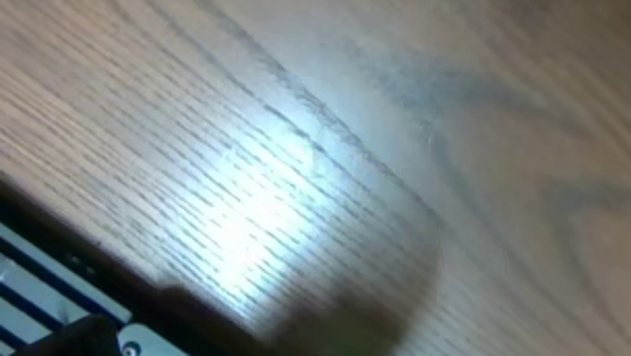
depth reading for the spot at [269, 203]: 358 mm
the spot at [303, 228] distance to camera: 358 mm
the spot at [346, 187]–the spot at [232, 193] distance: 59 mm
the spot at [232, 193] camera distance: 361 mm
the spot at [346, 187] camera depth: 348 mm
true distance the spot at [170, 203] to the spot at [269, 203]: 52 mm
the spot at [212, 61]–the spot at [303, 228] distance: 96 mm
